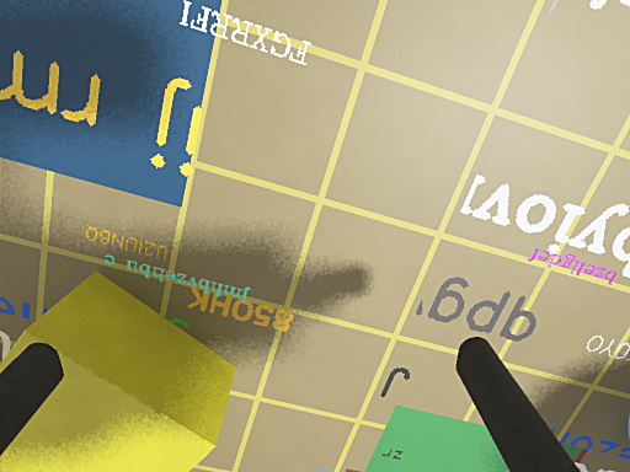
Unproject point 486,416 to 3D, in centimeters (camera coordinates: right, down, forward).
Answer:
(3.3, 3.5, 7.6)

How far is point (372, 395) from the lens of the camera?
14.9 cm

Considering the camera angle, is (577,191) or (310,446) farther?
(310,446)

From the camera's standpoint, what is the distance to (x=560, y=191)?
12.3 cm

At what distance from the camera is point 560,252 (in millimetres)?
130

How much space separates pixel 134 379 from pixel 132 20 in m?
0.097

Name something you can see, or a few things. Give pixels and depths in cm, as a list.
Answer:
- block (119, 389): 10.3 cm

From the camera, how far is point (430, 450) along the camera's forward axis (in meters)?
0.159

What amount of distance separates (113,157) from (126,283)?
0.137 ft

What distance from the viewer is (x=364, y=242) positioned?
0.419 ft

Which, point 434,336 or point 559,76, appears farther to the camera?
point 434,336

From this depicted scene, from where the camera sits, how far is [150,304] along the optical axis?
13.4cm

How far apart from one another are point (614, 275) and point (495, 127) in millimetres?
69

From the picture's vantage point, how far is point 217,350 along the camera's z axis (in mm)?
141

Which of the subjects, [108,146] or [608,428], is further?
[608,428]

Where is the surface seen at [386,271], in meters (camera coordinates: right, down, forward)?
(0.024, 0.012, 0.131)

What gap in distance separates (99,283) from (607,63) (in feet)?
0.542

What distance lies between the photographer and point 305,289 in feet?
0.437
